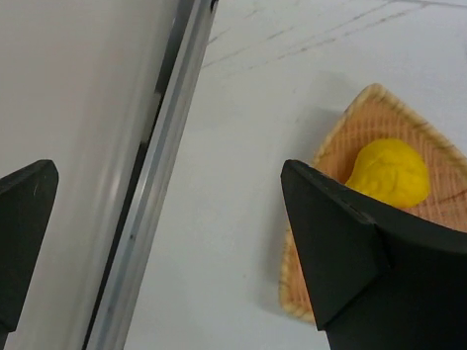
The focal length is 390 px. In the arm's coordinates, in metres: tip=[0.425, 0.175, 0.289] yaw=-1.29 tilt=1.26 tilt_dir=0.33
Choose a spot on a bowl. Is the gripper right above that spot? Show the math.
Bowl: at (464, 200)
Where the gripper would land: (215, 237)
Gap right in the picture: about 0.234 m
Gap up in the picture: about 0.026 m
Picture right, in the arm's axes = (cos(yaw), sin(yaw)) = (cos(-1.29), sin(-1.29)) = (0.277, -0.961)
Picture up, in the arm's axes = (-sin(yaw), cos(yaw)) = (0.961, 0.277)
Move = gap right * picture right + gap up * picture up = 0.234 * (0.277, -0.961) + 0.026 * (0.961, 0.277) = (0.090, -0.218) m
New position = tip + move = (0.425, 0.175) + (0.090, -0.218) = (0.515, -0.043) m
Distance to move = sqrt(0.090^2 + (-0.218)^2) = 0.236 m
Lined up (within 0.02 m)? 0.236 >= 0.02, so no
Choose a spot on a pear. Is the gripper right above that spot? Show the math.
Pear: at (390, 172)
Where the gripper would land: (215, 237)
Gap right in the picture: about 0.157 m
Gap up in the picture: about 0.044 m
Picture right, in the arm's axes = (cos(yaw), sin(yaw)) = (cos(-1.29), sin(-1.29)) = (0.277, -0.961)
Picture up, in the arm's axes = (-sin(yaw), cos(yaw)) = (0.961, 0.277)
Move = gap right * picture right + gap up * picture up = 0.157 * (0.277, -0.961) + 0.044 * (0.961, 0.277) = (0.086, -0.139) m
New position = tip + move = (0.425, 0.175) + (0.086, -0.139) = (0.511, 0.036) m
Distance to move = sqrt(0.086^2 + (-0.139)^2) = 0.163 m
Lined up (within 0.02 m)? 0.163 >= 0.02, so no
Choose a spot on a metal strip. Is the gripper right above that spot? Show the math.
Metal strip: at (164, 150)
Where the gripper would land: (215, 237)
Gap right in the picture: about -0.057 m
Gap up in the picture: about 0.102 m
Picture right, in the arm's axes = (cos(yaw), sin(yaw)) = (cos(-1.29), sin(-1.29)) = (0.277, -0.961)
Picture up, in the arm's axes = (-sin(yaw), cos(yaw)) = (0.961, 0.277)
Move = gap right * picture right + gap up * picture up = -0.057 * (0.277, -0.961) + 0.102 * (0.961, 0.277) = (0.082, 0.083) m
New position = tip + move = (0.425, 0.175) + (0.082, 0.083) = (0.507, 0.258) m
Distance to move = sqrt(0.082^2 + 0.083^2) = 0.117 m
Lined up (within 0.02 m)? 0.117 >= 0.02, so no
